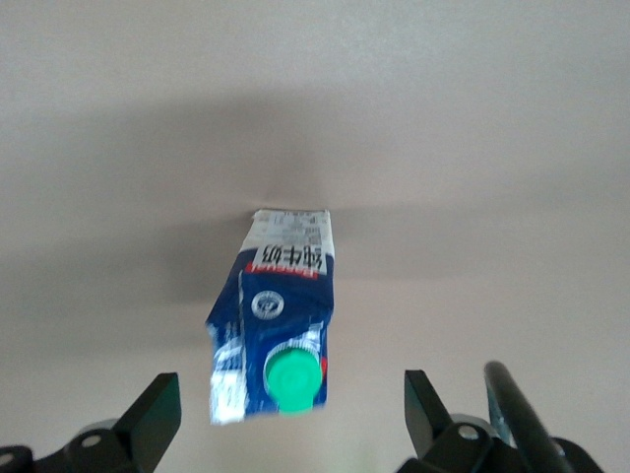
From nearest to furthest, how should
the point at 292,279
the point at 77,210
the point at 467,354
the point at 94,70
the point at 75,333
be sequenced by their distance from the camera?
1. the point at 292,279
2. the point at 94,70
3. the point at 77,210
4. the point at 75,333
5. the point at 467,354

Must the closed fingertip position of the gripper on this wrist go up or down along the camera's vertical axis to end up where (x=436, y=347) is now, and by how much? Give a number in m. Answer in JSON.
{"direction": "down", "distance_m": 0.072}

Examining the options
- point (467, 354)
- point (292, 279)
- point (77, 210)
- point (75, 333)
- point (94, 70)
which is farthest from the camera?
point (467, 354)

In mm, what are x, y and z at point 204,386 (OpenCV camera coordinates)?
(-140, 184, 468)

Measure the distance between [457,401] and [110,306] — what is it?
1.448 ft

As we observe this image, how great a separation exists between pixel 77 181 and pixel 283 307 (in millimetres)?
270

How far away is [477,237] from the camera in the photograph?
40.3cm

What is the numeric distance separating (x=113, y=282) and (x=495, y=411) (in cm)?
39.1

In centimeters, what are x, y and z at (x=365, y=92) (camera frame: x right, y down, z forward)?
(4.3, -13.1, 34.1)

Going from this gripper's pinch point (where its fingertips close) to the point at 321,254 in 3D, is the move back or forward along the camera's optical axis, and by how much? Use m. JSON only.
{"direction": "forward", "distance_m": 0.113}

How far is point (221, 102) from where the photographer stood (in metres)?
0.34

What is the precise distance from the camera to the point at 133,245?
390 millimetres

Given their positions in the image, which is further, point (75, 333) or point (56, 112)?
point (75, 333)

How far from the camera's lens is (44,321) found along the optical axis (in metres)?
0.42

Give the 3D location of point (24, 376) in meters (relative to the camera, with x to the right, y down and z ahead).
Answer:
(-0.349, 0.165, 0.449)

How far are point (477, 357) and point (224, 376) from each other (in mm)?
363

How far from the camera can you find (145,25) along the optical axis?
31.3cm

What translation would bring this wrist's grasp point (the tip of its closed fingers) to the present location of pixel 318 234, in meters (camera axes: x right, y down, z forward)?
(0.012, -0.063, 0.151)

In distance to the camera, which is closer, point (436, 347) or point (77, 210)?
point (77, 210)

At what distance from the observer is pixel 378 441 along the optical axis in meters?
0.52

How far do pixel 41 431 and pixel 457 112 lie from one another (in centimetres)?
61.9

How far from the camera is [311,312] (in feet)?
0.71

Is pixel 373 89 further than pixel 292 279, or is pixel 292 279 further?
pixel 373 89

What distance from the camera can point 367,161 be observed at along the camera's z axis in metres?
0.37

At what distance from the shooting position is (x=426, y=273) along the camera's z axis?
418mm

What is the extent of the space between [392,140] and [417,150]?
0.03 m

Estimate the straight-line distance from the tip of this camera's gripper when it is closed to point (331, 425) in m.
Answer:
0.39
